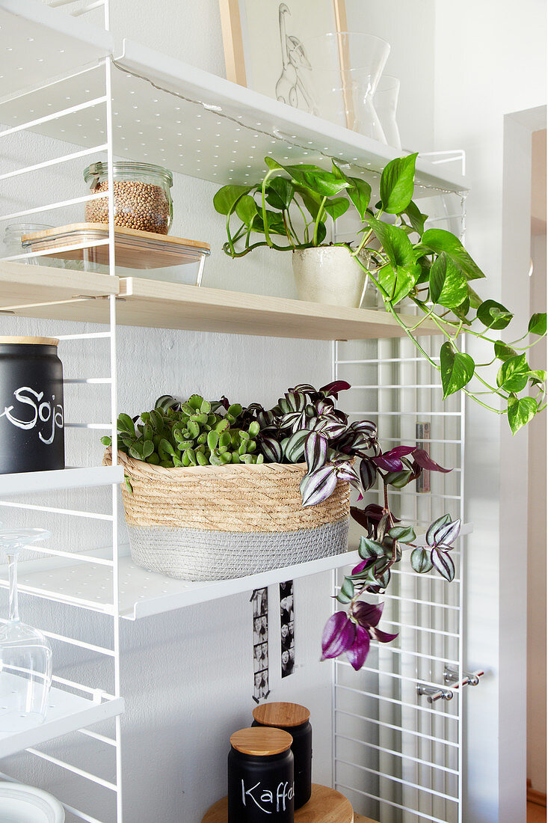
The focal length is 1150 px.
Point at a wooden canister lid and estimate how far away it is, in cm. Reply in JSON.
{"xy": [261, 741], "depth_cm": 176.0}
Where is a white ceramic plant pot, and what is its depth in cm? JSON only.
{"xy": [329, 276], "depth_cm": 178.7}
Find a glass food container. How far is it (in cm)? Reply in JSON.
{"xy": [131, 196], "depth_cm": 150.1}
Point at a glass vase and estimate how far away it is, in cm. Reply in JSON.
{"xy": [348, 78], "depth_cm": 185.2}
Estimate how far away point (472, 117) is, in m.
2.252
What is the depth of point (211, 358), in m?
1.860
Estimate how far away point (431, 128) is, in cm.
231.9
